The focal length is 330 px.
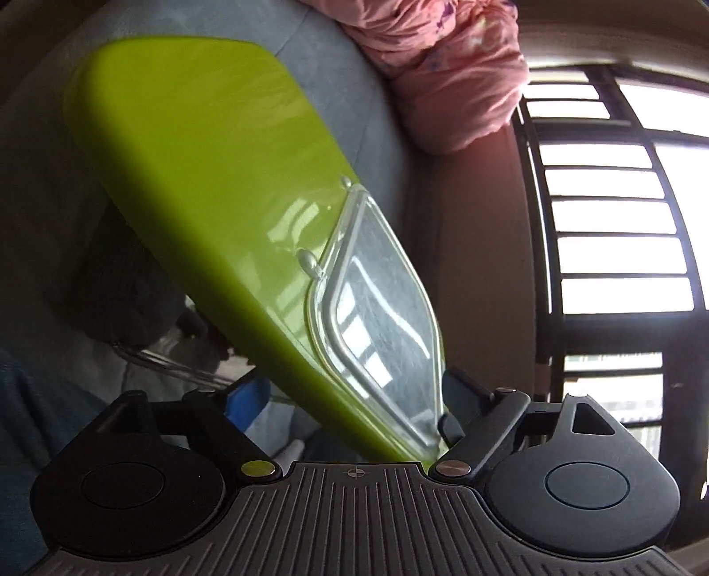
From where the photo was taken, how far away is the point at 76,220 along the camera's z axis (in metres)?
0.19

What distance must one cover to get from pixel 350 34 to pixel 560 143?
769mm

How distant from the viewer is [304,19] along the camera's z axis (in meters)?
0.47

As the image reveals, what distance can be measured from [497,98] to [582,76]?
0.81 m

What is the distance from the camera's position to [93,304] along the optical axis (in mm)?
206

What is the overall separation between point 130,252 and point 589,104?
1.48 m

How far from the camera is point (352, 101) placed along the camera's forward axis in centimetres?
63.5

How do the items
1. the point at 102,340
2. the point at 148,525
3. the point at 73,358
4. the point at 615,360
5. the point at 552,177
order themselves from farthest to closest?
the point at 552,177, the point at 615,360, the point at 102,340, the point at 73,358, the point at 148,525

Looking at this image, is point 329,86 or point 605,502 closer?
point 605,502

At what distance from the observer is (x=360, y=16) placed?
446 millimetres

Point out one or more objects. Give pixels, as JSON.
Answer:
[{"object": "clear window panel", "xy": [381, 319]}, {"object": "lime-green lid", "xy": [213, 177]}, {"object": "barred window", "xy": [621, 222]}]

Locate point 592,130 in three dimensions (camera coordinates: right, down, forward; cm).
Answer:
(83.9, -58.1, 85.3)

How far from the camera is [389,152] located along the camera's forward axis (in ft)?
2.56

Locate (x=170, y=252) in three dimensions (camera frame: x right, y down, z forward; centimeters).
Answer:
(-5.0, -1.1, 7.9)

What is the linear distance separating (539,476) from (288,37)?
61.9 centimetres

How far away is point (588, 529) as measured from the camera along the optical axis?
37mm

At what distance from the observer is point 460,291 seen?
0.81 m

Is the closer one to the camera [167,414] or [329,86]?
[167,414]
